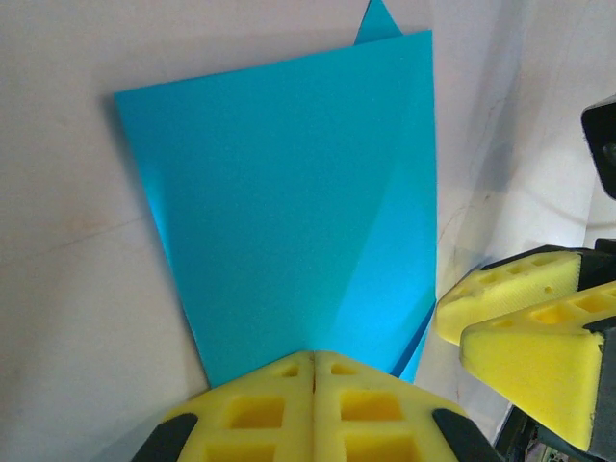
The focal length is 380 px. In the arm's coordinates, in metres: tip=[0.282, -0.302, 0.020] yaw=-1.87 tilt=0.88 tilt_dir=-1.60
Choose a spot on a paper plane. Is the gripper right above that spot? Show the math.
Paper plane: at (289, 192)
Where the gripper would land: (305, 366)
Error right in the image ≈ -0.006 m
Error up in the image ≈ 0.044 m
Image right, in the arm's axes = (cos(yaw), sin(yaw)) = (cos(-1.87), sin(-1.87)) = (-0.295, -0.956)
Image up, in the arm's axes = (-sin(yaw), cos(yaw)) = (0.956, -0.295)
Move = error right × image right + error up × image up = -0.006 × (-0.295, -0.956) + 0.044 × (0.956, -0.295) = (0.044, -0.007) m
Target = tip + move = (0.282, -0.302) + (0.044, -0.007) = (0.326, -0.309) m
Length of the move = √(0.044² + (-0.007)²) = 0.045 m
Lined up (within 0.02 m)? 0.045 ≥ 0.02, so no
